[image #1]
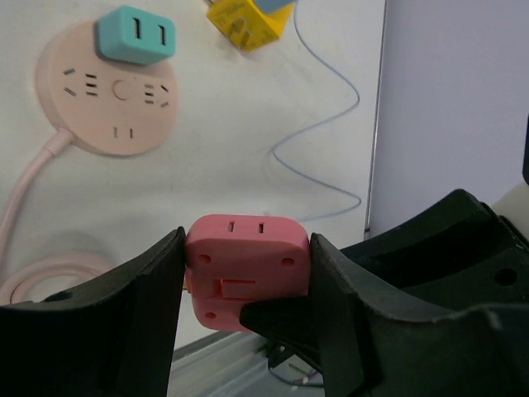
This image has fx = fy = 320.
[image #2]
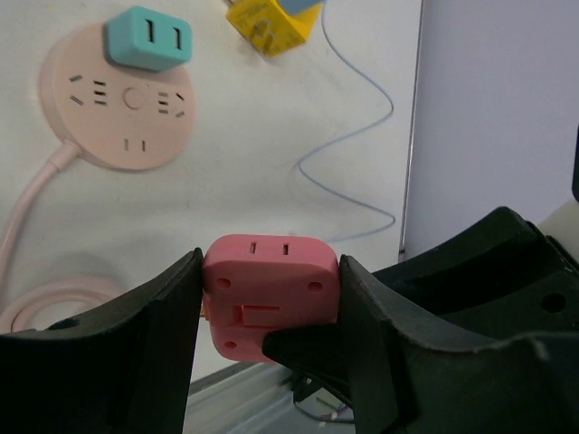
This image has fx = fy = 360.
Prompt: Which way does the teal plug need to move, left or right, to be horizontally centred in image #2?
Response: right

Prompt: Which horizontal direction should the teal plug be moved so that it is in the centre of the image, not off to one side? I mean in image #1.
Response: right

